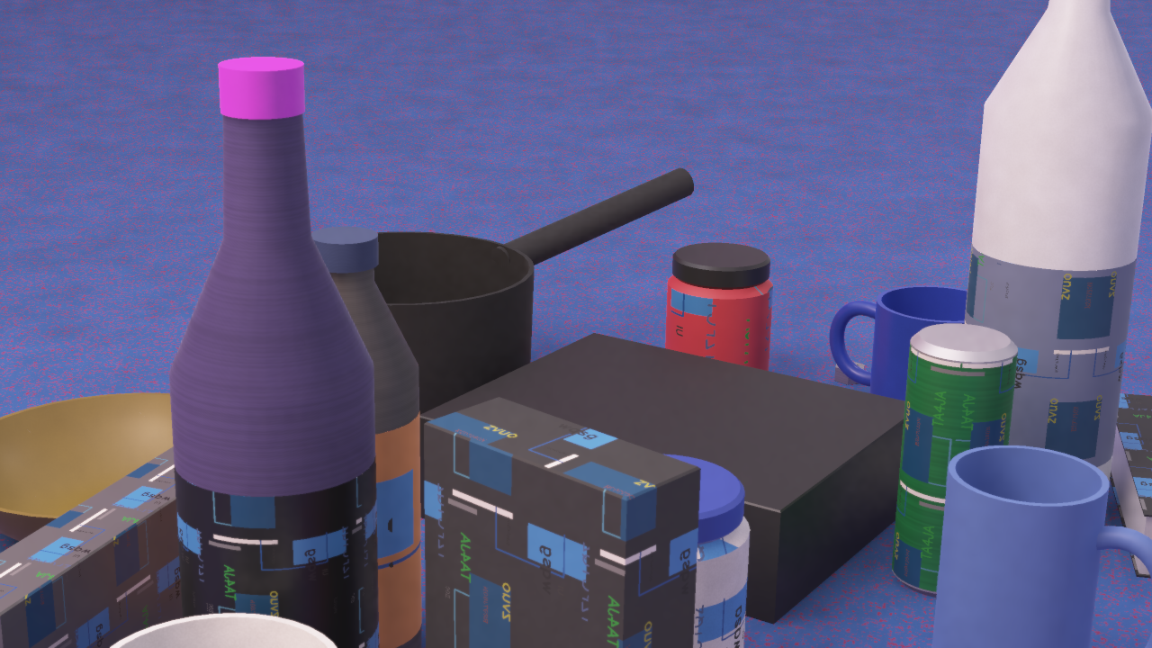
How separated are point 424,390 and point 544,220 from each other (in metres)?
0.571

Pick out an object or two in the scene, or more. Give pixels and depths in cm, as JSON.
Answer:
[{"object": "jar", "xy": [721, 303], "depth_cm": 113.0}, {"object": "bottle", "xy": [274, 393], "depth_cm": 62.3}]

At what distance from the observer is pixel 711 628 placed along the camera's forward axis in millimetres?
758

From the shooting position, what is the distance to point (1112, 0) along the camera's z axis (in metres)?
3.222

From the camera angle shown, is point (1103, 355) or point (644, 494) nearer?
point (644, 494)

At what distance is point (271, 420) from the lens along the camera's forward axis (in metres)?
0.625

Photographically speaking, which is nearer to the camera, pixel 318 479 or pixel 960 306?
pixel 318 479

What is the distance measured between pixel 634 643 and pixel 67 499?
499 mm

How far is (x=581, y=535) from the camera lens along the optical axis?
58.9cm

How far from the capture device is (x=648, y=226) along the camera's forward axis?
5.252ft

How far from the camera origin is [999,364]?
0.856 meters

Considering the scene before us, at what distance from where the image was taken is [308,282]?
2.079 feet

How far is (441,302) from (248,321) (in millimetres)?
423

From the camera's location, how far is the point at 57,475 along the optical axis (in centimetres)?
99.8

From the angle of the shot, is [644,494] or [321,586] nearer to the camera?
[644,494]

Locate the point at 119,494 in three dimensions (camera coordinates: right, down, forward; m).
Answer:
(-0.204, 0.076, 0.779)

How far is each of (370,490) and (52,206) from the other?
106.3 centimetres

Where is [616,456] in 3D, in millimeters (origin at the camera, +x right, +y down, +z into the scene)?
(14, 46, 604)
